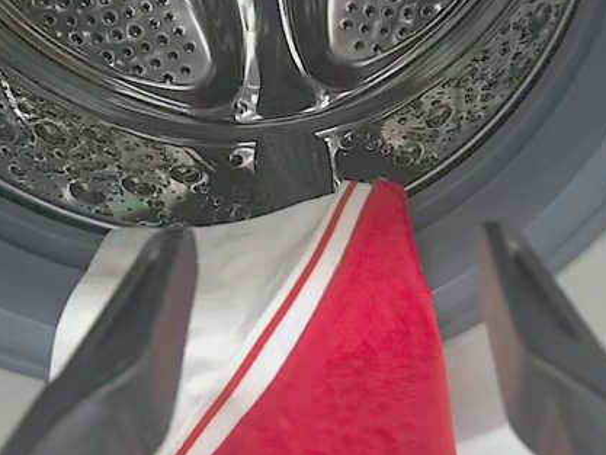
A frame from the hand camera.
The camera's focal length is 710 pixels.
1. Tell me the distance from the viewpoint to pixel (403,137). Roughly is fine.
55 cm
2. Estimate the camera's range to pixel (228,32). Roughly is fine.
58 cm
3. Depth to pixel (191,102), please. Roughly is fine.
61 cm
4. What's the distance from my viewpoint to pixel (343,50)? Roughly is fine.
59 cm
